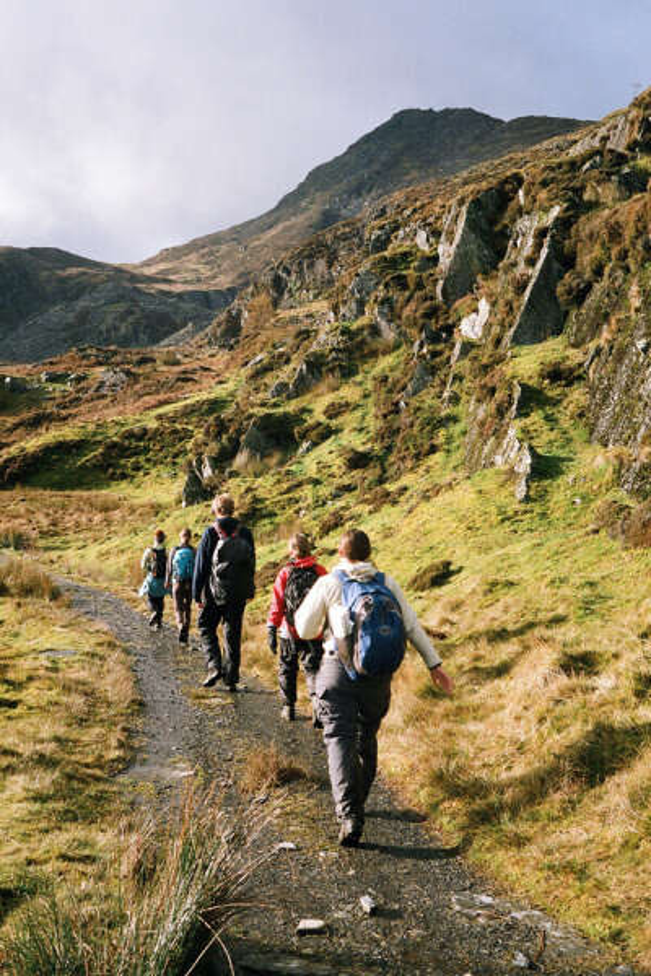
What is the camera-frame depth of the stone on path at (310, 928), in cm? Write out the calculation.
Opposite edges: (295, 927), (325, 925)
Real size parallel to the image plane ≈ 19.0 cm
Size in the image = √((325 - 295)² + (927 - 925)²) = 30 px
Focal length ≈ 550 px
Distance = focal length · real size / size in the image = 550 · 19.0 / 30 = 348.3 cm
